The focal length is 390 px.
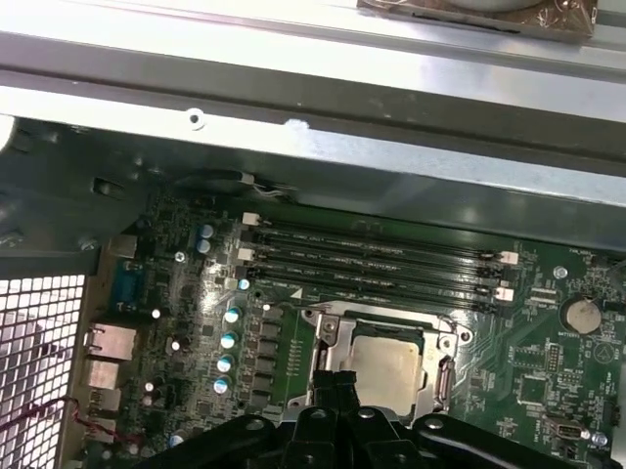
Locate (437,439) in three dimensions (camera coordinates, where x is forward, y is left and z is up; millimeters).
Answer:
(102, -34, -53)

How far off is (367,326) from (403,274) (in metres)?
0.04

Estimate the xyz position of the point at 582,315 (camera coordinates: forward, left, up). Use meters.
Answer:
(0.225, -0.159, -0.045)

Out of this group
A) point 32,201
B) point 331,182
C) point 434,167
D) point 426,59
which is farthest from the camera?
point 426,59

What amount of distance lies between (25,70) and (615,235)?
9.44 inches

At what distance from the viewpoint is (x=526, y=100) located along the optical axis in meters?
0.26

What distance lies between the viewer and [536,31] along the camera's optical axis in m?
0.26

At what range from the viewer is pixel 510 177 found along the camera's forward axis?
3.37 inches

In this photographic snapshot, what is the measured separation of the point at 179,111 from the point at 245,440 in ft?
0.28

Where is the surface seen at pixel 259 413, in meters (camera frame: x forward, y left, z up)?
(0.229, 0.030, -0.104)

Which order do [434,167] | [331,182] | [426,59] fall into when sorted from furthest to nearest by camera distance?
[426,59] → [331,182] → [434,167]

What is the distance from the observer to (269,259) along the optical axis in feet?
0.76

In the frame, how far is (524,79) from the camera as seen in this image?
0.26 metres

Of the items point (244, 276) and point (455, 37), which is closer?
point (244, 276)

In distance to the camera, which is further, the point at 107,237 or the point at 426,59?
the point at 426,59

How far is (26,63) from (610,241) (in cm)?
25.6

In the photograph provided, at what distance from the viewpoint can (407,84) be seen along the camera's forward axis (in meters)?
0.26

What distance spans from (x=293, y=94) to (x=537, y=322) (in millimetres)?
218

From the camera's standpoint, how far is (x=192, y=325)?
23.2 centimetres

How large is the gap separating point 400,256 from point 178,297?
0.444ft

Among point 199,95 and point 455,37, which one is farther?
point 455,37

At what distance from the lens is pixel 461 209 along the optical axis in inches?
7.15

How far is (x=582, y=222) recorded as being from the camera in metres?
0.17
